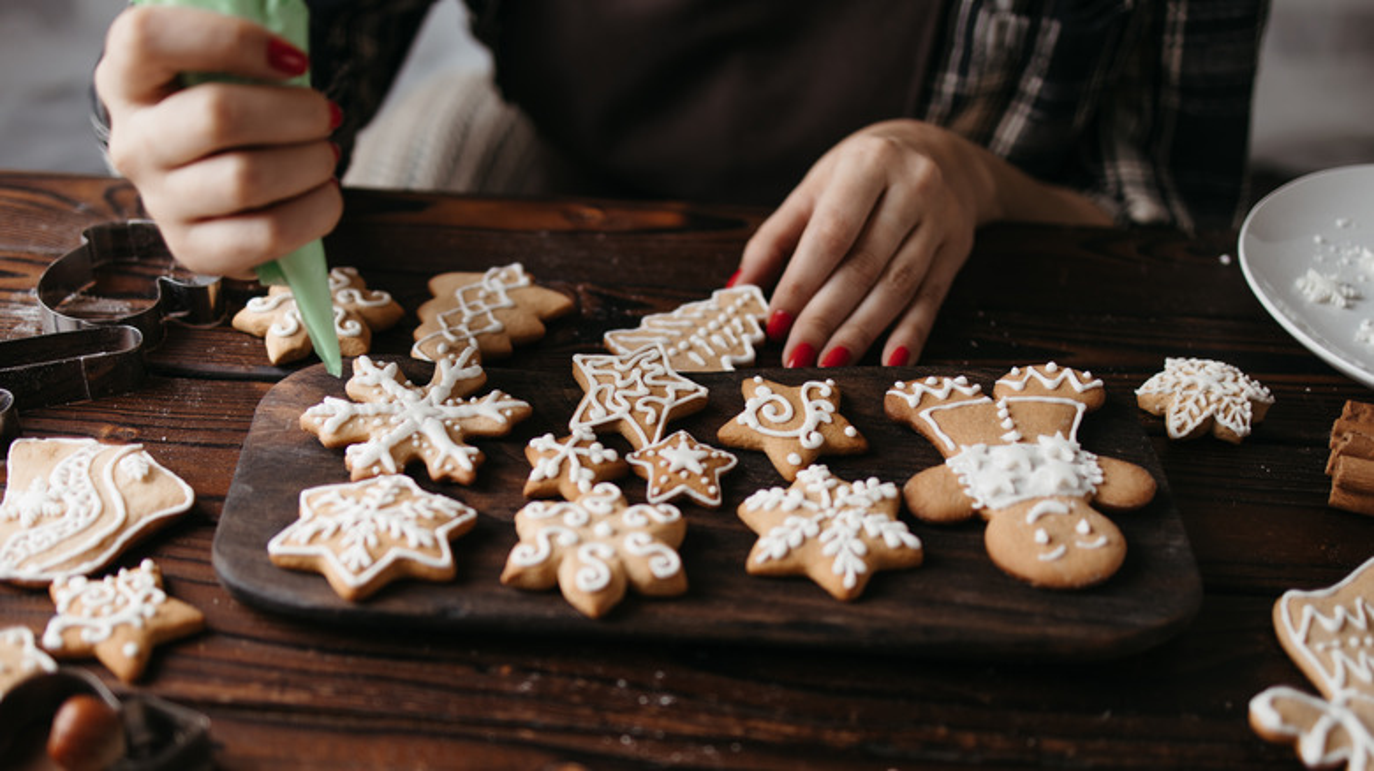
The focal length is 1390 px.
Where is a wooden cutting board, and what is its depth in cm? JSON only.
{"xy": [721, 543], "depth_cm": 51.1}
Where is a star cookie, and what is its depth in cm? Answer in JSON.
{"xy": [414, 419], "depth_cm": 54.8}
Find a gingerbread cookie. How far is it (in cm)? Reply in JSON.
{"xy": [1024, 472], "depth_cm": 53.2}
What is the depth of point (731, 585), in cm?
49.3
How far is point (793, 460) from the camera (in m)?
0.54
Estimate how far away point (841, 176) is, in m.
0.66
